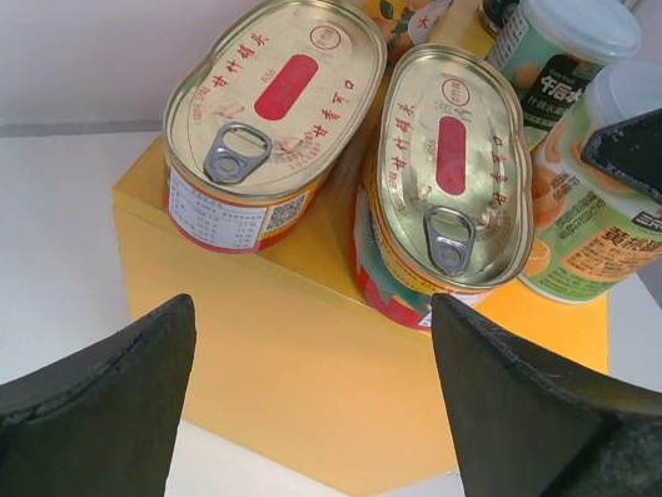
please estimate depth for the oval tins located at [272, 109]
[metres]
roughly 0.203 m
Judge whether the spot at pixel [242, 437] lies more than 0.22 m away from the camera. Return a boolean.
true
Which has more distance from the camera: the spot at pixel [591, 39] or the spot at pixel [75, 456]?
the spot at pixel [591, 39]
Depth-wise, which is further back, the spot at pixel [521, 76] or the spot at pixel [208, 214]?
the spot at pixel [521, 76]
